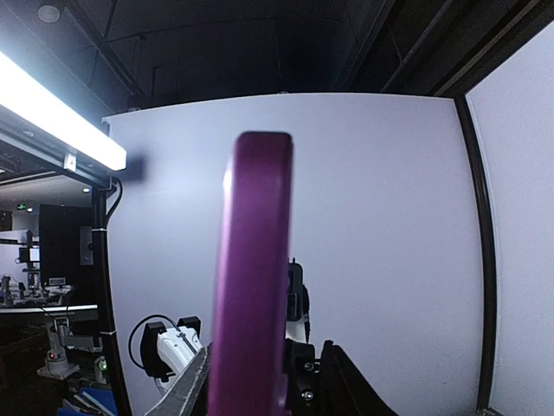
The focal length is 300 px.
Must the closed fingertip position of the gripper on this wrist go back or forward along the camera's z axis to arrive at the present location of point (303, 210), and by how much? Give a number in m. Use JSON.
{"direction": "forward", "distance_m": 0.590}

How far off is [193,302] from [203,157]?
340 mm

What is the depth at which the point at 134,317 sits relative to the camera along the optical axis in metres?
0.635

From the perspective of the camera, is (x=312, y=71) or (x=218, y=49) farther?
(x=312, y=71)

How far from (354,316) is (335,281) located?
0.102m

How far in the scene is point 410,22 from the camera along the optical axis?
2.176 metres

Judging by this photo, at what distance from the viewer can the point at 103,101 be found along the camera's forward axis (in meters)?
2.678

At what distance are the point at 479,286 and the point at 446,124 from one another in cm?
47.3

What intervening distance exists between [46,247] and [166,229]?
0.377 metres

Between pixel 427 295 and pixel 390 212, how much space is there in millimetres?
238

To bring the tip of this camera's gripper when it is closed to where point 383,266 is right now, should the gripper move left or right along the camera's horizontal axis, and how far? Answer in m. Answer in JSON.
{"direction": "right", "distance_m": 0.278}

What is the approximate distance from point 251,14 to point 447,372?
291.9 cm

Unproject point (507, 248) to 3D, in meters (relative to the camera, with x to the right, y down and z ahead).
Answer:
(0.634, 0.104, 0.606)

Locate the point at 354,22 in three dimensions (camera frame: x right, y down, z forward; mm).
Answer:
(826, -1798, 2395)

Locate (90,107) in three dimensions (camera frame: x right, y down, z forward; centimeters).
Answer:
(-189.5, -108.0, 263.7)

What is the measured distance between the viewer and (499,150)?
2.018ft

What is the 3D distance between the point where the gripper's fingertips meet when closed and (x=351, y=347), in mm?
651

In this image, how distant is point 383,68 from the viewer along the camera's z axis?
9.304 ft

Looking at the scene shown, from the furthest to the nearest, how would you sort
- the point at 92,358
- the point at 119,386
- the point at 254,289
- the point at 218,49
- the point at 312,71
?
the point at 312,71, the point at 218,49, the point at 92,358, the point at 119,386, the point at 254,289

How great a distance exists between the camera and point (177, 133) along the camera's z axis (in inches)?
27.37

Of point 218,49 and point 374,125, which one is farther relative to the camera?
point 218,49

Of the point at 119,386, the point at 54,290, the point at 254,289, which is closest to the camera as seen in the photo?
the point at 254,289

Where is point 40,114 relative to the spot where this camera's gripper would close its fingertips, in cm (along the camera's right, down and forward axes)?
(-34.5, -19.3, 24.6)

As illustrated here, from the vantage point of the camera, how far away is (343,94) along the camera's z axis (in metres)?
0.725

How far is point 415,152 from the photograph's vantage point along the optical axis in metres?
0.714

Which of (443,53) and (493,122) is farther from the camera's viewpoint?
(443,53)

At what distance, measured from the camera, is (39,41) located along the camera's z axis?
5.775ft
